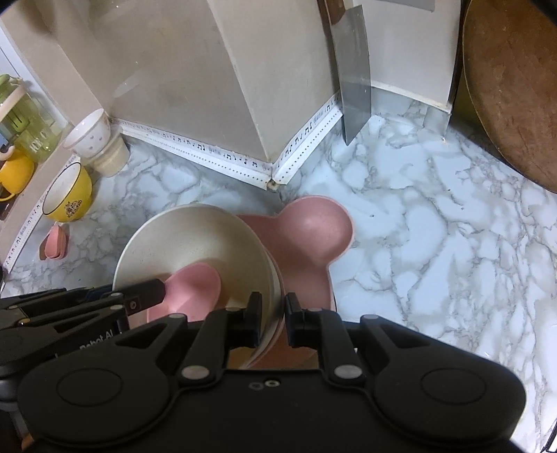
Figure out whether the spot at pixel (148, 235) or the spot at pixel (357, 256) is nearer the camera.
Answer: The spot at pixel (148, 235), I think.
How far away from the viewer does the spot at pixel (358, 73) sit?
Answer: It's 28.4 cm away.
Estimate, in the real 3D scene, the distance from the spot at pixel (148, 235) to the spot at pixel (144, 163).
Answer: My estimate is 37.2 cm.
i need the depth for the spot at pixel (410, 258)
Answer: 25.6 cm or so.
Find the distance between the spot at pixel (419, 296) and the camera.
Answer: Depth: 23.5 cm.
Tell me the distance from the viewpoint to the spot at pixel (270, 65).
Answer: About 19.0 cm.
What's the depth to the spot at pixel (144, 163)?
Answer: 44.9 cm from the camera.
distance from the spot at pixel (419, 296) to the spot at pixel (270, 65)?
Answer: About 26.7 cm apart.
